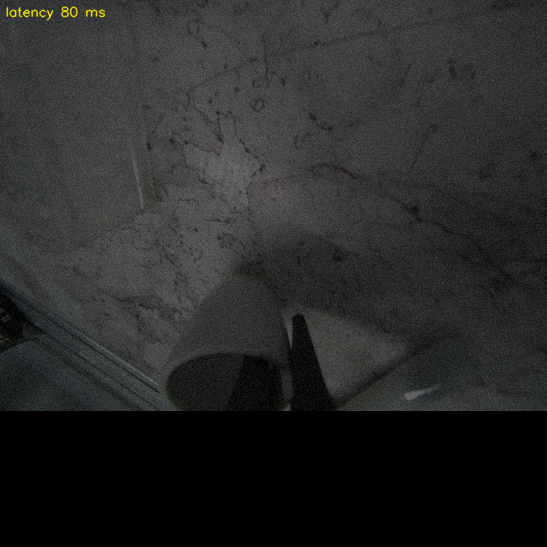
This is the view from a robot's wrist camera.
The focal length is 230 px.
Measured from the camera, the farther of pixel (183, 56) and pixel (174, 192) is pixel (174, 192).
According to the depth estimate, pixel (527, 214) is 6.4 cm from the camera.
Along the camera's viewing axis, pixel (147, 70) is 8.6 cm out.
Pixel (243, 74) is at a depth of 7.5 cm.
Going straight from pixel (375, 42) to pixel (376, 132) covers 2.3 cm.
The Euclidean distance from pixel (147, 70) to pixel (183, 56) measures 1.7 cm.
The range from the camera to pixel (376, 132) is 6.9 cm.
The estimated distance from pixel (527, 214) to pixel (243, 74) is 9.5 cm.
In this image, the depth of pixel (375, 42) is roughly 6.0 cm.
